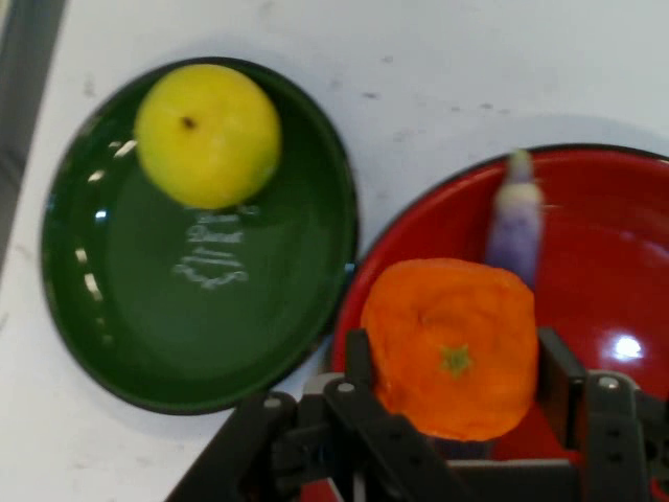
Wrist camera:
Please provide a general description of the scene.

A black gripper is positioned around an orange, pumpkin-like object above a red dish that also contains a purple and white elongated item. To the left, a green plate holds a round yellow object. Both dishes rest on a white surface with scattered dark marks.

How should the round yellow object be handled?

It should be grasped gently around its sides so that it does not roll away.

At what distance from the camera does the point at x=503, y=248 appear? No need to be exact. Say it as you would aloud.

three hundred twenty millimetres

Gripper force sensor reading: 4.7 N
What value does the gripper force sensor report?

4.7 N

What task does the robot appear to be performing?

Picking or placing toy produce

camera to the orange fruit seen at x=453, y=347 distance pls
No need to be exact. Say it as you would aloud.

one hundred sixty-four millimetres

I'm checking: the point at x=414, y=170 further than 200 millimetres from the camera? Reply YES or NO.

YES

